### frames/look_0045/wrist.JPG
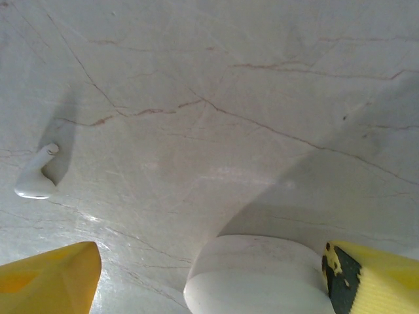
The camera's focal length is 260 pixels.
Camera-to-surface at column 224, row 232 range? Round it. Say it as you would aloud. Twelve centimetres
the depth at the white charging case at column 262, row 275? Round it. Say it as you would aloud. Nine centimetres
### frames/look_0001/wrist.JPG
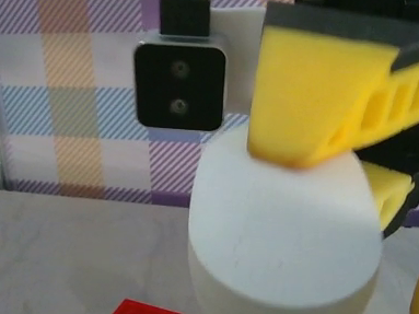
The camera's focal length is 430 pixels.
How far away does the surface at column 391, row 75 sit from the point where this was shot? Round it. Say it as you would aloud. Ten centimetres
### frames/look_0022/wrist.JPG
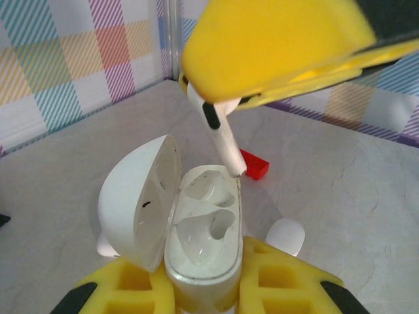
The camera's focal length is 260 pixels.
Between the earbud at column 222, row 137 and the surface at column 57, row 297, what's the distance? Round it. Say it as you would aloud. Thirty centimetres
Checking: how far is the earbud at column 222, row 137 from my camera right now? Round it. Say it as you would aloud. Seven centimetres
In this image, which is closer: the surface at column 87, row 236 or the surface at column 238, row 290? The surface at column 238, row 290
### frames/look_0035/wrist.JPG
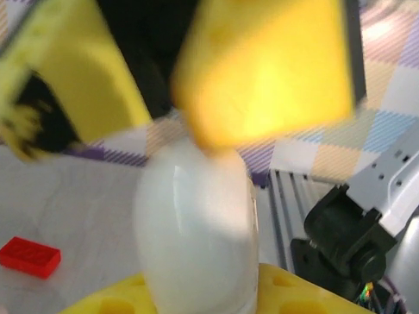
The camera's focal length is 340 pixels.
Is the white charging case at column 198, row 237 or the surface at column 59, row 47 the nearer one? The white charging case at column 198, row 237
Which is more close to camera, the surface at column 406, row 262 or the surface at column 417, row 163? The surface at column 417, row 163
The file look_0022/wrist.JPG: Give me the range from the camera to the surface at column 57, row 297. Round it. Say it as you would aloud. Twenty-seven centimetres
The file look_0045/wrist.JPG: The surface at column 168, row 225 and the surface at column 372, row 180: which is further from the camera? The surface at column 168, row 225
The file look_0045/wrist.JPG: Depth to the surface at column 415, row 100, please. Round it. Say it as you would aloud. Eight centimetres
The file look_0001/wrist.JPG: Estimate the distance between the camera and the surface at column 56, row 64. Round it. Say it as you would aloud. Sixty-nine centimetres
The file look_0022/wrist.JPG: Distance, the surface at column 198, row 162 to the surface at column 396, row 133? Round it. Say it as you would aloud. Forty-eight centimetres
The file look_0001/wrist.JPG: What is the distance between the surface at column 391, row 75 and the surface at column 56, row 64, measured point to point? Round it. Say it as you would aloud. Sixty-seven centimetres
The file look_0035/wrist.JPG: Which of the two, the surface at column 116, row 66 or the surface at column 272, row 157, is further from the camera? The surface at column 272, row 157
